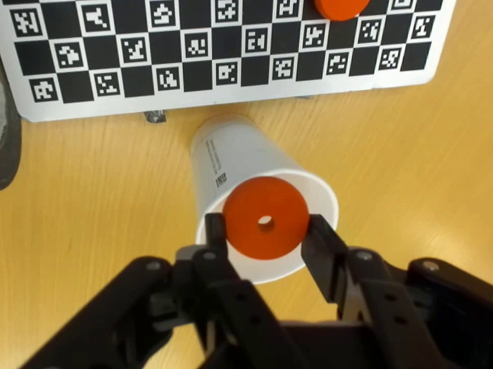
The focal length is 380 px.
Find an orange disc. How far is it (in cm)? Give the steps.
Pixel: (266, 195)
Opposite edges: (259, 177), (273, 259)
Size in pixels = √((273 − 259)² + (259 − 177)²) = 83 px
True size ≈ 3.8 cm
Depth = focal length × true size ÷ size in pixels = 380 × 3.8 ÷ 83 = 17.4 cm
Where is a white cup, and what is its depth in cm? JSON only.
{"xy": [226, 153], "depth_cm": 23.5}
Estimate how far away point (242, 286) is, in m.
0.101
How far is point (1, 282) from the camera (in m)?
0.352
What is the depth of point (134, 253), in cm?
36.1
